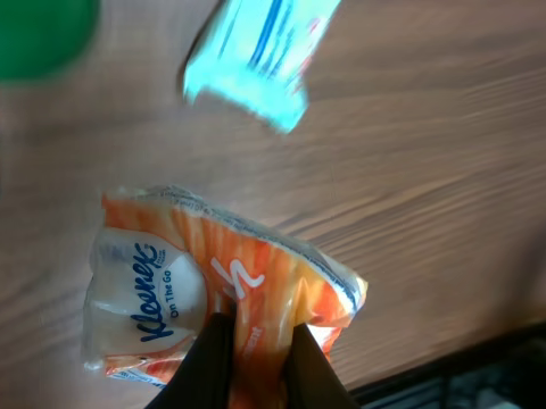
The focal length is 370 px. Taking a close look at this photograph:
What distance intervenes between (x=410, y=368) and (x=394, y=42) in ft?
1.02

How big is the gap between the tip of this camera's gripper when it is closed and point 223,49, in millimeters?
149

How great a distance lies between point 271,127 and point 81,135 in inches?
4.56

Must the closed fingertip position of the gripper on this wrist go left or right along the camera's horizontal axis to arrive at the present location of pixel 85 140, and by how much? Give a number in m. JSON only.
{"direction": "left", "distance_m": 0.104}

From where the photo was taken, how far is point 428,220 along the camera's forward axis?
0.32 metres

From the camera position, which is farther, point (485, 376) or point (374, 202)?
point (485, 376)

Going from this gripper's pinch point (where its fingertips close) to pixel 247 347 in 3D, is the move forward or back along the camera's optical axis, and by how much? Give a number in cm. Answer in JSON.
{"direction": "back", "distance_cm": 1.7}

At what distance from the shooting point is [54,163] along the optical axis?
0.686ft

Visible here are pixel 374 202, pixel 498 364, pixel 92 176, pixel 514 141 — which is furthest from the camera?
pixel 498 364

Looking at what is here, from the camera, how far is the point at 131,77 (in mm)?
207

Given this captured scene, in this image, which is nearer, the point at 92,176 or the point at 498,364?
the point at 92,176

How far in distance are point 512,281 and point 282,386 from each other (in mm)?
395

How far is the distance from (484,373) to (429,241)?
183mm

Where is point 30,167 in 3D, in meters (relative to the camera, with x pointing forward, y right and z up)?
(0.206, -0.140, 0.021)

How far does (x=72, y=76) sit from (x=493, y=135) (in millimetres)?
311

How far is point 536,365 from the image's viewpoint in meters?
0.37

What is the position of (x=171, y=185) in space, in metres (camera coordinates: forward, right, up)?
(0.236, -0.066, 0.012)

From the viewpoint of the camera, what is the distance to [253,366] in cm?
7.7

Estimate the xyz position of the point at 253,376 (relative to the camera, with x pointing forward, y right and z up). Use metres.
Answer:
(0.077, -0.004, -0.036)

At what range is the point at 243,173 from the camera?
0.25 metres

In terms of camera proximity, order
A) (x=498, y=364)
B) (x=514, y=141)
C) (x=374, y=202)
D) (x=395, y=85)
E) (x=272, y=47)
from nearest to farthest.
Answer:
(x=272, y=47), (x=395, y=85), (x=374, y=202), (x=514, y=141), (x=498, y=364)

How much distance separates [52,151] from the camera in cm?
20.7

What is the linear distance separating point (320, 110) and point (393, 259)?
0.487ft

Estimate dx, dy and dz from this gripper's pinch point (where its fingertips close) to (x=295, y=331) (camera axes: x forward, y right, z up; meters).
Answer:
(-0.014, 0.010, 0.006)

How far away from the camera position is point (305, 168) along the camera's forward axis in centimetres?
26.3

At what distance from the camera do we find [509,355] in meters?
0.39
